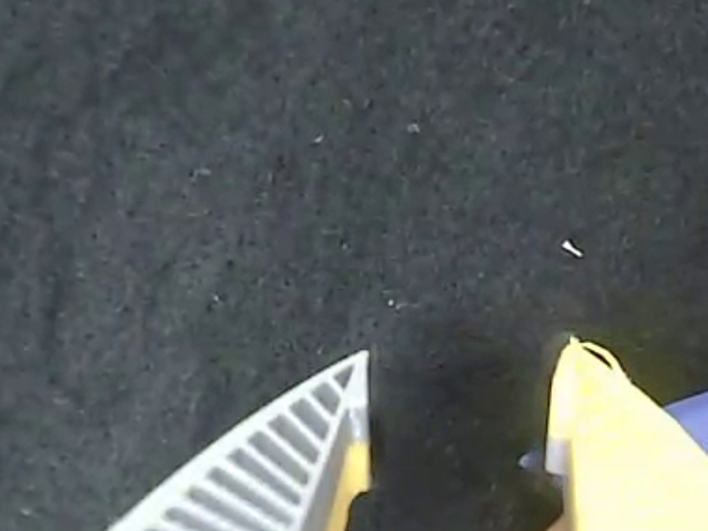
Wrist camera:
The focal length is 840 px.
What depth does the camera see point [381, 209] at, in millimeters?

~147 mm.

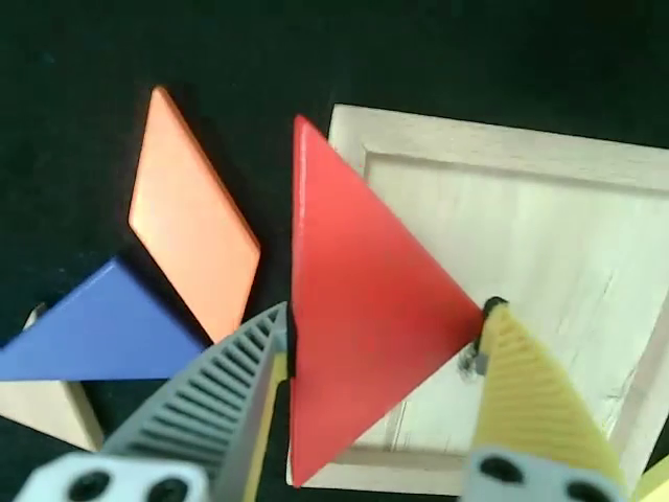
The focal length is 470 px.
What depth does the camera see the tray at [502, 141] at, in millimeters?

~131 mm.

